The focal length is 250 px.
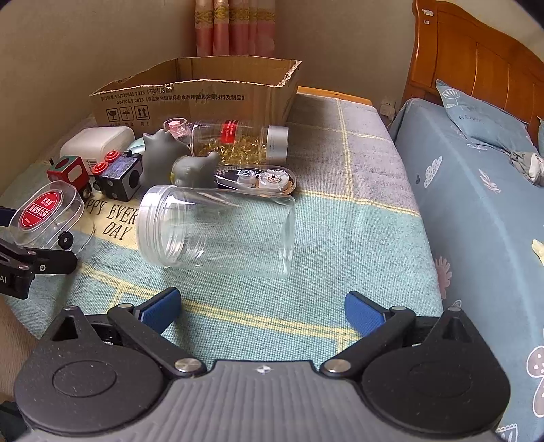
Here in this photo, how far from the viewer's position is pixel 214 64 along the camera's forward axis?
410mm

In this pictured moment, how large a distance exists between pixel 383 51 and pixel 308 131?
123.0 cm

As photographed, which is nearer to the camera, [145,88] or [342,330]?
[342,330]

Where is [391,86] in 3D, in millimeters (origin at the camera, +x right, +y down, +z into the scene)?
(726, -835, 1132)

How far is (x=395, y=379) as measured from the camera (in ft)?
0.15

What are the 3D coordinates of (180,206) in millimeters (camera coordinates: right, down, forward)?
(-49, -16, 143)

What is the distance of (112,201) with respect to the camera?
0.22 meters

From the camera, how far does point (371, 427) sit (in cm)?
3.5

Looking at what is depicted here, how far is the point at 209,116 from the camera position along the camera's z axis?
253 mm

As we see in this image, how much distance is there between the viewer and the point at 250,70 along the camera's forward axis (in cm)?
41.4

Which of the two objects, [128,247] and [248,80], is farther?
[248,80]

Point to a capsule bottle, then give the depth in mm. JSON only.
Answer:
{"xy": [237, 141], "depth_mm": 225}

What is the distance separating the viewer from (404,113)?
103.5cm

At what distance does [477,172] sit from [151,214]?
2.619 feet

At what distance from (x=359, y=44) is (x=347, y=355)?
1494mm

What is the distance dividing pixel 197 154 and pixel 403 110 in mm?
1246

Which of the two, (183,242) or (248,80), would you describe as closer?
(183,242)

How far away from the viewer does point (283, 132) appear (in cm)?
22.6

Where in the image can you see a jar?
(217, 231)
